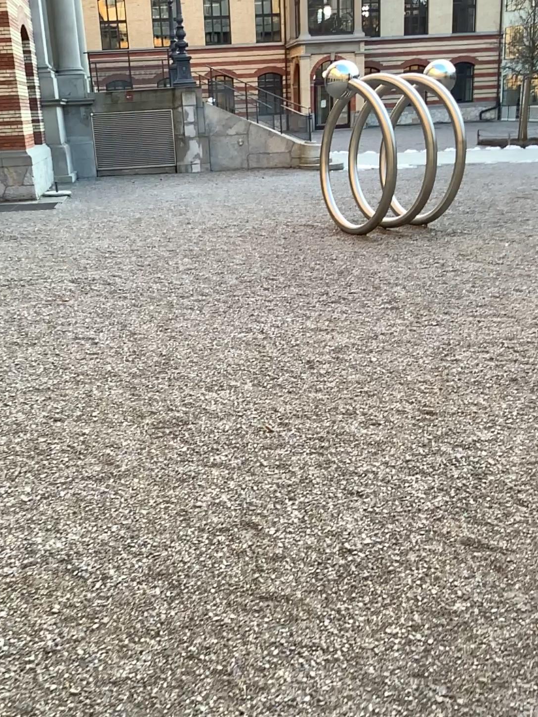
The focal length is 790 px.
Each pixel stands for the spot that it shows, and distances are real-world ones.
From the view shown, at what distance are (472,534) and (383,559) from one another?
41 cm

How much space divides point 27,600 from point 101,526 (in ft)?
1.76

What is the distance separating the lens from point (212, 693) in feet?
7.45

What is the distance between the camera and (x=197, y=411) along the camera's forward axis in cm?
442

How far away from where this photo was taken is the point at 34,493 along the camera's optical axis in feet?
11.5

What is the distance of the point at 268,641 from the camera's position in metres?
2.50

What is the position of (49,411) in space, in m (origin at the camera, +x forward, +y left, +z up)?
(4.47, 1.26, -0.31)

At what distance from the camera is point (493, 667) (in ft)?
7.72

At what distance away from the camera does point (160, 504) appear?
3.39 m

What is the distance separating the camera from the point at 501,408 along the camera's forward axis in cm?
434

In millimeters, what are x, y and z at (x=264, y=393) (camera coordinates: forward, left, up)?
(4677, 28, -209)

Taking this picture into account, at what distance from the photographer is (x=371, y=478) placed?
3587 mm

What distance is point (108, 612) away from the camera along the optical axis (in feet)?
8.71

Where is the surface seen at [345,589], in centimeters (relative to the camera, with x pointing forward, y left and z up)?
(276, -27, -81)

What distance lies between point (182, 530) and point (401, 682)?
45.9 inches

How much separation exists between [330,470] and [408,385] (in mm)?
1232
